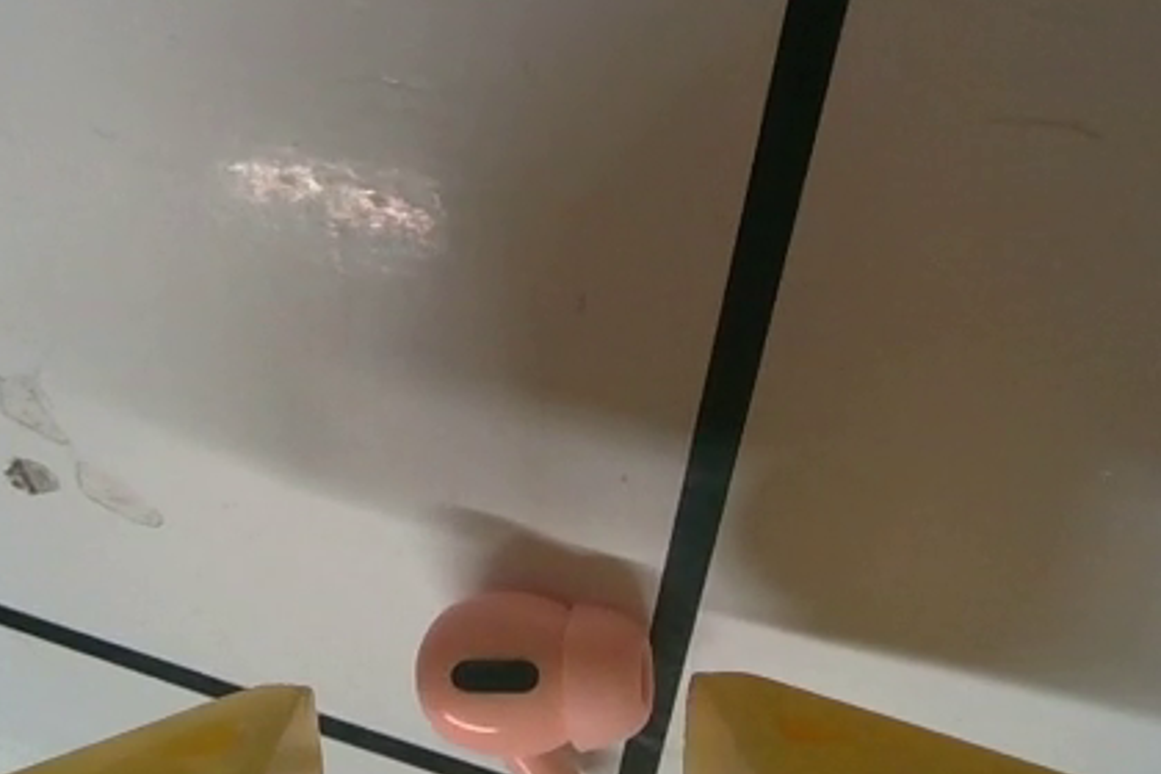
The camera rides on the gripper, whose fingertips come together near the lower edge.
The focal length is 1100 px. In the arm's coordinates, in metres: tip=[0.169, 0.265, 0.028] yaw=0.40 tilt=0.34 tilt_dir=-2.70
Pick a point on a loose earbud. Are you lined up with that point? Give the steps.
Loose earbud: at (532, 678)
Spot straight below the gripper: (531, 662)
Error right in the picture: about 0.000 m
Error up in the picture: about -0.001 m
Picture right, in the arm's axes = (cos(yaw), sin(yaw)) = (cos(0.40), sin(0.40)) = (0.921, 0.389)
Picture up, in the arm's axes = (-sin(yaw), cos(yaw)) = (-0.389, 0.921)
Move = error right * picture right + error up * picture up = 0.000 * (0.921, 0.389) + (-0.001) * (-0.389, 0.921) = (0.000, -0.001) m
New position = tip + move = (0.169, 0.265) + (0.000, -0.001) = (0.169, 0.264) m
Length of the move = sqrt(0.000^2 + (-0.001)^2) = 0.001 m
Lined up (within 0.02 m)? 0.001 < 0.02, so yes
